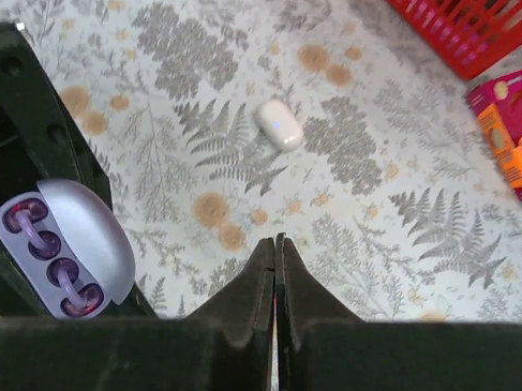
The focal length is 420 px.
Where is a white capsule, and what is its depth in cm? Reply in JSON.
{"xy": [280, 124], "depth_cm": 49.8}
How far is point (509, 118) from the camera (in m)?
0.506
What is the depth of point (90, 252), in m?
0.170
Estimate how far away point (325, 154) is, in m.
0.518
